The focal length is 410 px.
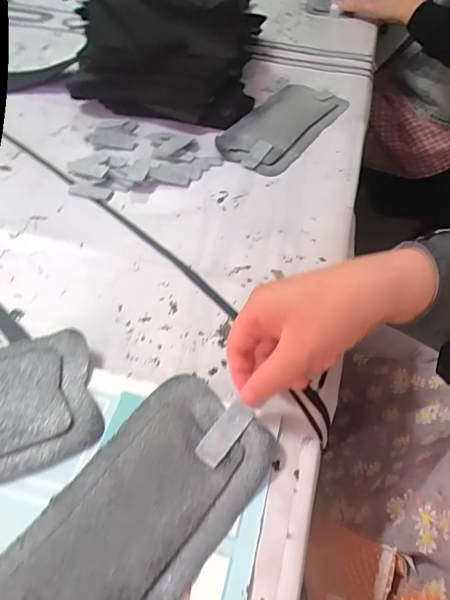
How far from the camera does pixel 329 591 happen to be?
0.364m

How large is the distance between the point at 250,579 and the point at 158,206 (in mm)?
351

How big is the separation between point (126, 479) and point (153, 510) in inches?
1.05

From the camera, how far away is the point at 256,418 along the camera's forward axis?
0.291m

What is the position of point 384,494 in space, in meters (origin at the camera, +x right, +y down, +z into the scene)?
(0.144, 0.175, 0.361)

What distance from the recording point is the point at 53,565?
0.239 metres

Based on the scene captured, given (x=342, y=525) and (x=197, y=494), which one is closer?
(x=197, y=494)

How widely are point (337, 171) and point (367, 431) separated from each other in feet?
1.046

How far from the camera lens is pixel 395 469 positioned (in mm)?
384

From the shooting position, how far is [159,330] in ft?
1.145

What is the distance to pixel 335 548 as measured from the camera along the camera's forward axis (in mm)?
377

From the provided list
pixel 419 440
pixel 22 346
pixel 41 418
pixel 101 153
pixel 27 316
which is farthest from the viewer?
pixel 101 153

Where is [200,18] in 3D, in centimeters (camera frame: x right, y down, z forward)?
(-3.3, -39.0, 56.7)

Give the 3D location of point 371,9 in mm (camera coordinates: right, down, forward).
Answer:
(309, -611, 842)

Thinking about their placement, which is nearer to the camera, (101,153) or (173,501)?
(173,501)

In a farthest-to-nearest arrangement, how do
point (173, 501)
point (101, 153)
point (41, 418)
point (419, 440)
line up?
1. point (101, 153)
2. point (419, 440)
3. point (41, 418)
4. point (173, 501)

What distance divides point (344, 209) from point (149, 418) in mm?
305

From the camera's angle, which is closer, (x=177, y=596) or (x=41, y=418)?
(x=177, y=596)

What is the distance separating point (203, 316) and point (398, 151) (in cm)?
74.8

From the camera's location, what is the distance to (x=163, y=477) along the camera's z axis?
0.874 feet

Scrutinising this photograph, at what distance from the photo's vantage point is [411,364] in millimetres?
512

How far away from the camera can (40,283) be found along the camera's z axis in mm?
383

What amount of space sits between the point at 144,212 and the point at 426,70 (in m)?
0.782
